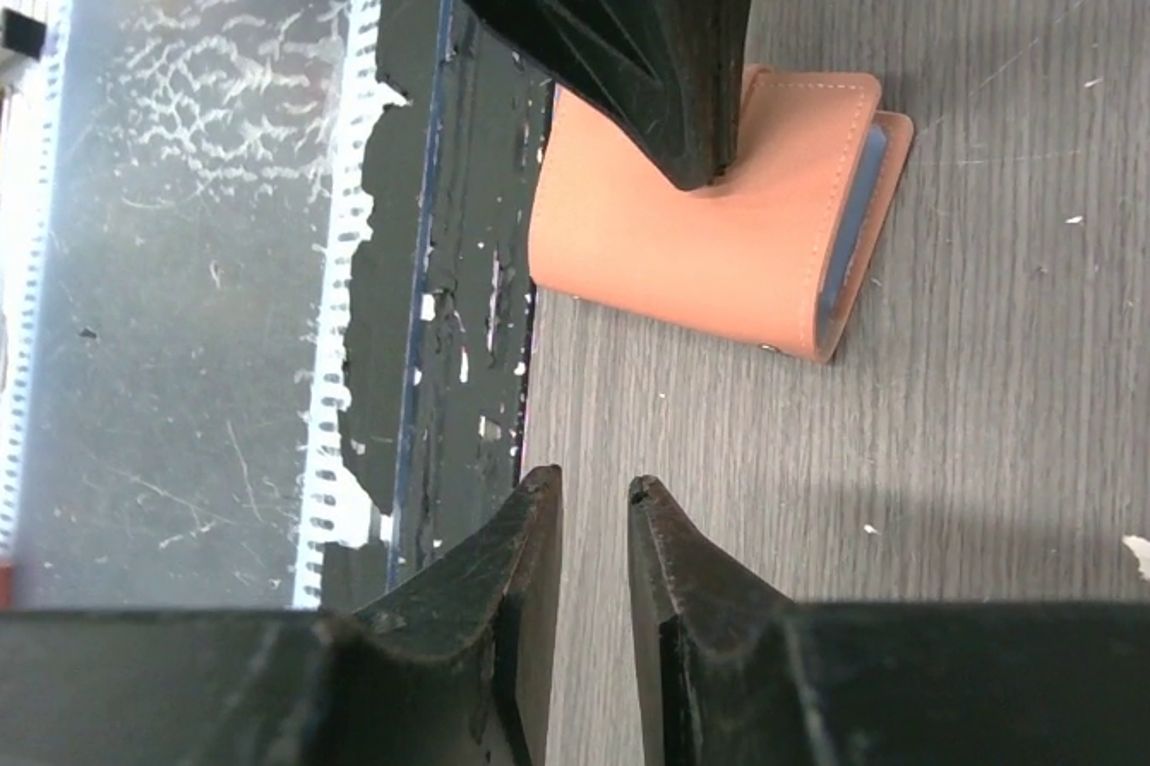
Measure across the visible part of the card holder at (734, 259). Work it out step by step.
Physical span ≈ 10.8 cm
Edges: (549, 144), (880, 227)
Span in pixels = √((880 - 549)² + (227 - 144)²) = 341 px
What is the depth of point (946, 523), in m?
0.20
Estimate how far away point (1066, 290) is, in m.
0.18
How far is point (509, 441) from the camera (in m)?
0.28
